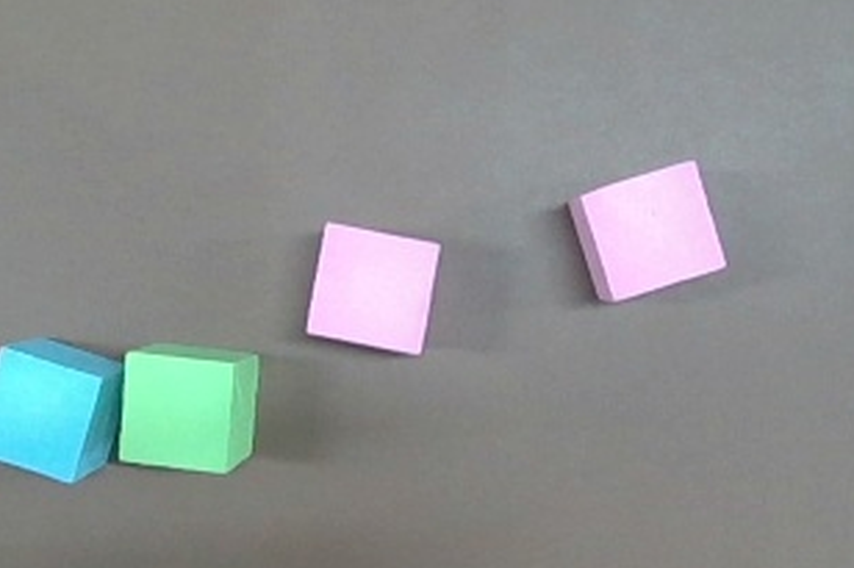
Which is it in the photo: is the green foam cube located at (184, 397) to the left or to the right of the light pink block located at (375, 275)?
Left
in the frame, does the blue block located at (48, 419) sit left or right of the green foam cube located at (184, 397)?
Left
In the image, should the light pink block located at (375, 275) move up or down to reach the blue block located at (48, 419)?
Down
Check this for me: is the light pink block located at (375, 275) wider than 4cm? Answer yes or no.
Yes
Would the green foam cube located at (184, 397) be narrow enough for fingers opened to 3cm? Answer yes or no.
No
